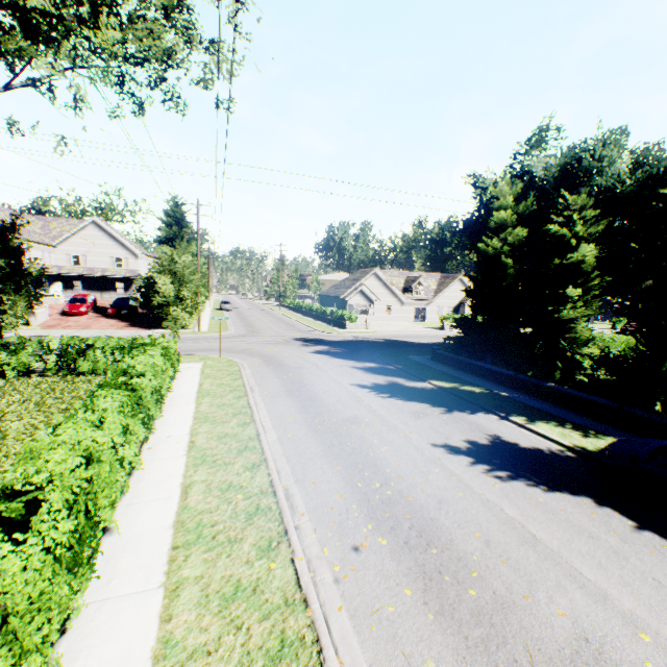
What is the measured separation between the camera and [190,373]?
1634 cm

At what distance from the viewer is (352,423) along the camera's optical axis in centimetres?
1137

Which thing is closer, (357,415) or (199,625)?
(199,625)

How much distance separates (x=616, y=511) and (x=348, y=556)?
240 inches

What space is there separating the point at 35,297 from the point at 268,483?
58.5ft

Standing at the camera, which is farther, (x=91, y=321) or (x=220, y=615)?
(x=91, y=321)

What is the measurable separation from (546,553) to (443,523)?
1.76m

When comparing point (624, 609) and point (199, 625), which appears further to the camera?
point (624, 609)

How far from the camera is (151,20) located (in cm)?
1020

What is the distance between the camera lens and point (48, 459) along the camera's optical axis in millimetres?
5328

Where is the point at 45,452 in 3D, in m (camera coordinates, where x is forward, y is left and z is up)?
(5.39, 4.66, -1.93)

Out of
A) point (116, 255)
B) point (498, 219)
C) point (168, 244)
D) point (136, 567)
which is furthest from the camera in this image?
point (116, 255)

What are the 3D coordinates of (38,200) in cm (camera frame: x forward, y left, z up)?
(6419, 5687, 2557)

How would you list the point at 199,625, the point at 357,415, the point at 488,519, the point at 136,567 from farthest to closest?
the point at 357,415, the point at 488,519, the point at 136,567, the point at 199,625

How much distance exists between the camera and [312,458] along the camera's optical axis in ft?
29.5

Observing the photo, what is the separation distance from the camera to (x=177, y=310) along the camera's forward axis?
18.7m

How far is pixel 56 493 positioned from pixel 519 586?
696cm

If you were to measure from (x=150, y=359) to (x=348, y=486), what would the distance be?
7.90 metres

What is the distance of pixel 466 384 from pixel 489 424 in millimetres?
4981

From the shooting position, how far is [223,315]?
47.2 m

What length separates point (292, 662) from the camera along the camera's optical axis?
13.0ft

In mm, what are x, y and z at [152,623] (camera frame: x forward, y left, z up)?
(4355, 2361, -3791)

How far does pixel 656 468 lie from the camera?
289 inches
